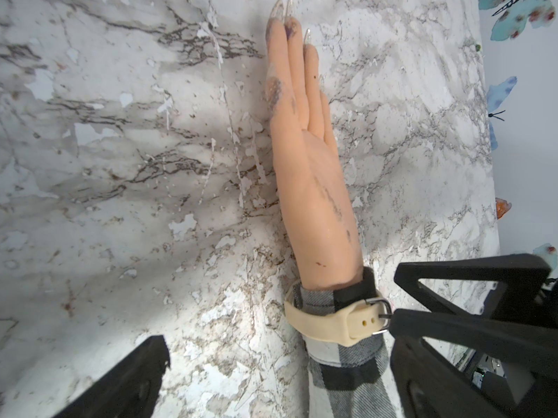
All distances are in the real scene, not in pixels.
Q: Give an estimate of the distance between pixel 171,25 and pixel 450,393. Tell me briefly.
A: roughly 19.7 cm
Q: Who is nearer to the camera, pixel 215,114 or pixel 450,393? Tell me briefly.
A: Pixel 450,393.
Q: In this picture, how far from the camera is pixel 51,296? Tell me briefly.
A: Close to 10.2 cm.
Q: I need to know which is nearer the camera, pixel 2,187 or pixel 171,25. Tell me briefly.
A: I'd say pixel 2,187.
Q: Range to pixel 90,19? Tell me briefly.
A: I'd say 11.5 cm.
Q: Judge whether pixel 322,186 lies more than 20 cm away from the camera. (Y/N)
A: N
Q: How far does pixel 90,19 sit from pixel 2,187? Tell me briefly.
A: They're about 8.4 cm apart.
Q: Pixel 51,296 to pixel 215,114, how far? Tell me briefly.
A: The distance is about 12.0 cm.
